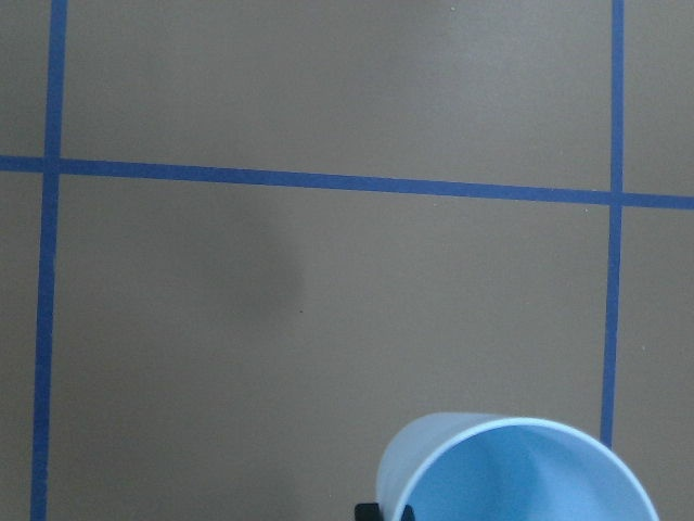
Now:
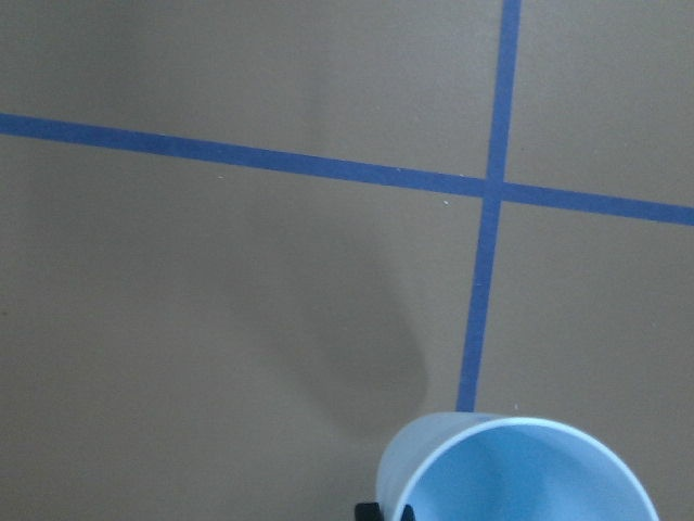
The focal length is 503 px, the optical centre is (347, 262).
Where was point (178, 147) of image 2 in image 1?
[434, 188]
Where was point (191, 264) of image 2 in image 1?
[448, 263]
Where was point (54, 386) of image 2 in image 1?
[369, 350]
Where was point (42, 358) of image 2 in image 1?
[360, 332]
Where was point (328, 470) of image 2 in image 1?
[542, 391]
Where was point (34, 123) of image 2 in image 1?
[344, 179]
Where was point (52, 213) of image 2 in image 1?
[359, 237]
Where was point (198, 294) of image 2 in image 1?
[454, 283]
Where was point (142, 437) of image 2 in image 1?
[426, 379]
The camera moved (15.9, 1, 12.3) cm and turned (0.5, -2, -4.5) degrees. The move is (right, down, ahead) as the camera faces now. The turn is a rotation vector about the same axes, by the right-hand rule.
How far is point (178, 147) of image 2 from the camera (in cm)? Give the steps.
Match in image 1: (434, 188)
Lens distortion: small
Corrected for the turn = (434, 188) rotated by (-0.5, 2, 4.5) degrees = (457, 200)
Parallax in x = 457 - 178 = 279 px
Pixels from centre = 457 - 347 = 110 px
Depth = (focal length × move right - pixels from centre × move ahead) / parallax = (503 × 15.9 - 110 × 12.3) / 279 = (7997.7 - 1353) / 279 = 6644.7 / 279 = 23.8 cm
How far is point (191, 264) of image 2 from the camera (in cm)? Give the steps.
Match in image 1: (448, 263)
Lens distortion: small
Corrected for the turn = (448, 263) rotated by (-0.5, 2, 4.5) degrees = (466, 276)
Parallax in x = 466 - 191 = 275 px
Pixels from centre = 466 - 347 = 119 px
Depth = (focal length × move right - pixels from centre × move ahead) / parallax = (503 × 15.9 - 119 × 12.3) / 275 = (7997.7 - 1463.7) / 275 = 6534 / 275 = 23.8 cm
